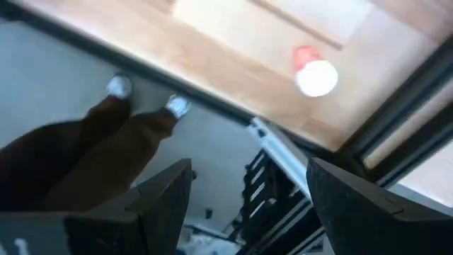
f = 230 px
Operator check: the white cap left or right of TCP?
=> right
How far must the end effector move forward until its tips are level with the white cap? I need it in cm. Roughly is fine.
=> 8
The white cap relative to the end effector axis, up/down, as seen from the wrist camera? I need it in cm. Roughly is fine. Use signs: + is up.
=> 3
